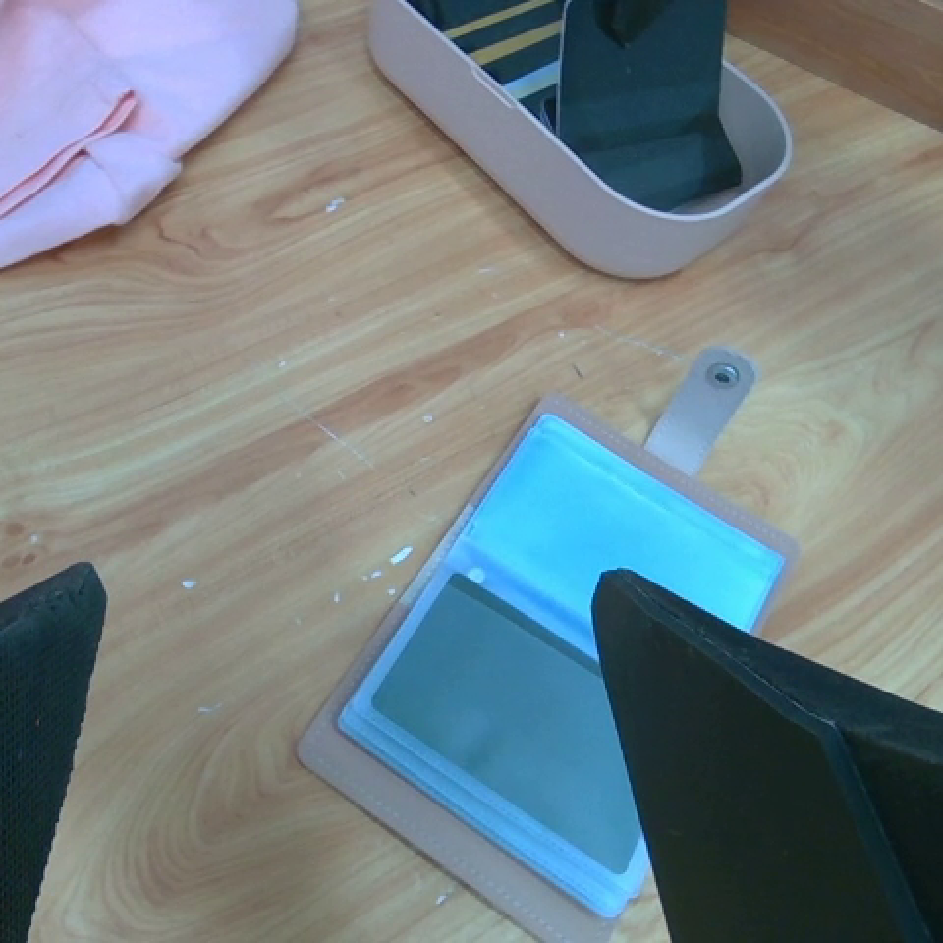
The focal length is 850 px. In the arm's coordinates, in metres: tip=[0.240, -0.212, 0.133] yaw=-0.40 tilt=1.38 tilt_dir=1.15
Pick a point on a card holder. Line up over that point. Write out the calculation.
Card holder: pixel (462, 737)
Spot straight below the gripper: (303, 733)
Gap right in the image ≈ 0.046 m
Gap up in the image ≈ -0.001 m
Image right, in the arm's axes = (cos(yaw), sin(yaw)) = (cos(-0.40), sin(-0.40)) = (0.921, -0.389)
Image up, in the arm's axes = (-sin(yaw), cos(yaw)) = (0.389, 0.921)
Move = gap right * image right + gap up * image up = 0.046 * (0.921, -0.389) + (-0.001) * (0.389, 0.921) = (0.042, -0.019) m
Goal = tip + move = (0.240, -0.212) + (0.042, -0.019) = (0.282, -0.231) m
Length of the move = sqrt(0.042^2 + (-0.019)^2) = 0.046 m
Lined up already (within 0.02 m)? 0.046 >= 0.02, so no
